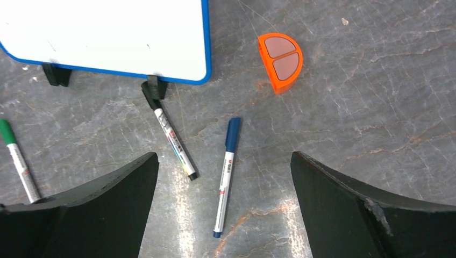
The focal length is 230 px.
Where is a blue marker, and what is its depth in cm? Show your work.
Pixel: (226, 178)
Edge pixels: (217, 238), (235, 117)
Size in pixels = √((235 − 217)² + (238 − 117)²) = 122 px
Actual size ≈ 14.1 cm
Depth = focal length × actual size / size in pixels = 230 × 14.1 / 122 = 26.6 cm
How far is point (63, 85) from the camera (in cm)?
32.6
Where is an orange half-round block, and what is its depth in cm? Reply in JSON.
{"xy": [280, 61], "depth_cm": 25.2}
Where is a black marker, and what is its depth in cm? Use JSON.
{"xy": [171, 135], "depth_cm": 28.7}
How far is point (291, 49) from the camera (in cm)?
25.2
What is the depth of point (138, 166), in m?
0.12
